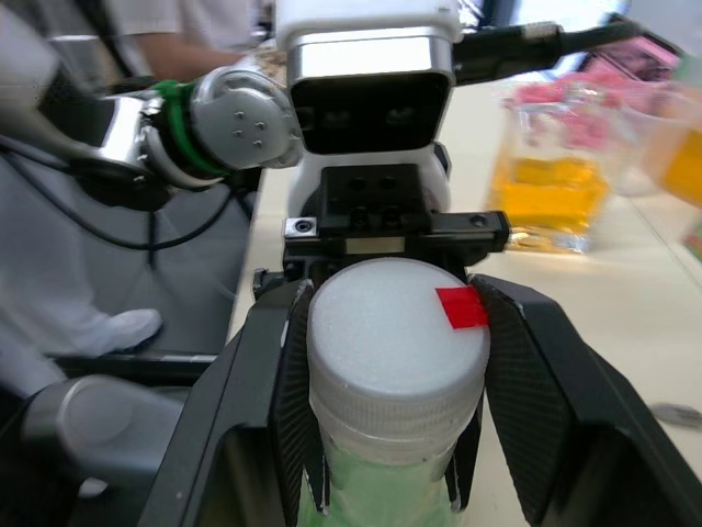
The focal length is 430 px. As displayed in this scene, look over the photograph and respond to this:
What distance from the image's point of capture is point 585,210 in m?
0.362

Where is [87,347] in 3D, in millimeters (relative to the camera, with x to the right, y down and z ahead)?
(-610, 202, 992)

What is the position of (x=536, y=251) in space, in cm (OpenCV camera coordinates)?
(17.2, -0.8, 39.3)

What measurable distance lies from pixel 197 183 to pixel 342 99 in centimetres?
20.3

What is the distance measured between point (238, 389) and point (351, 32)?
8.3 cm

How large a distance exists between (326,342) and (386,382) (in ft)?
0.047

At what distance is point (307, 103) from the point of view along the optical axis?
108mm

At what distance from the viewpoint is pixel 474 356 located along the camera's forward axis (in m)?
0.082

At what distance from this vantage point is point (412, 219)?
0.445 feet

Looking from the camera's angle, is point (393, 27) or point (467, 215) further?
point (467, 215)

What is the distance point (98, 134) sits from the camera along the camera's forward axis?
0.886ft

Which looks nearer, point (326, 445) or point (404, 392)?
point (404, 392)

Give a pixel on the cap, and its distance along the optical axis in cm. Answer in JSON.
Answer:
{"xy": [397, 339], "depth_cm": 8.5}

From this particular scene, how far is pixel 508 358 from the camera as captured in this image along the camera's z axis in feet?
0.253

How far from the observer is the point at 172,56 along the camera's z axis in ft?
2.817

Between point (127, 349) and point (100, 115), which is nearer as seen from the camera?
point (100, 115)

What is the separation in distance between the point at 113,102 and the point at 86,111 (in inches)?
0.77

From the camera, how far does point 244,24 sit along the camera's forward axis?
93.5 cm
